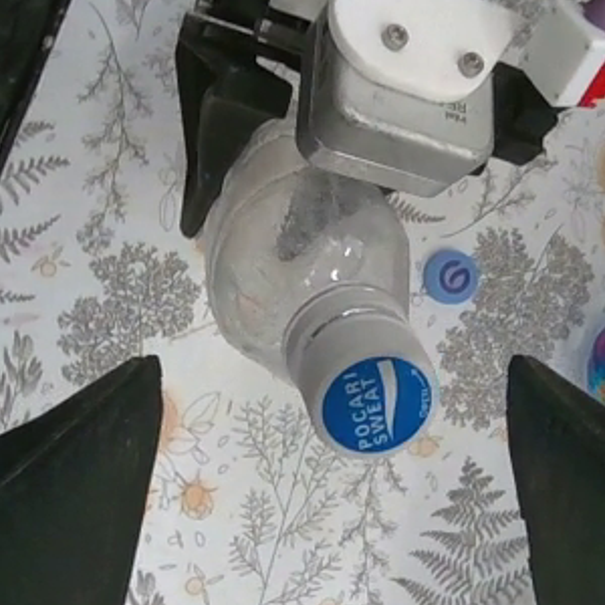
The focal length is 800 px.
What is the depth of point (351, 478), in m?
0.45
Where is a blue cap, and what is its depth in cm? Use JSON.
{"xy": [452, 275], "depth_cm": 45.6}
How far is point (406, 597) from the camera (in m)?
0.46
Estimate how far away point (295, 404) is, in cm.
44.2
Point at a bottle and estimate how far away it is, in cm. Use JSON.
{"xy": [305, 243], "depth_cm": 20.0}
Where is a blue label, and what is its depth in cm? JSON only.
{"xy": [376, 404], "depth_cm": 17.2}
